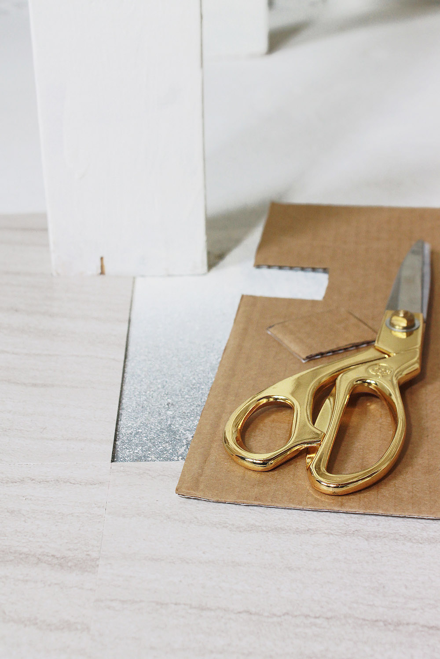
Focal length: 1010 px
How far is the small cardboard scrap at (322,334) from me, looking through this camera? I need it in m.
About 0.692 metres
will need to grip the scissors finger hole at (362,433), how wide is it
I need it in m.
About 0.032 metres
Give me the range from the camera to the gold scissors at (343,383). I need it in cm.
About 60.3 centimetres
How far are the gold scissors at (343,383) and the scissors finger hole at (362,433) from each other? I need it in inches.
About 1.3 inches
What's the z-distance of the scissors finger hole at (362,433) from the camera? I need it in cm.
About 60.5 centimetres
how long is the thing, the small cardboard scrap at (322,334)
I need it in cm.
About 7.2 centimetres
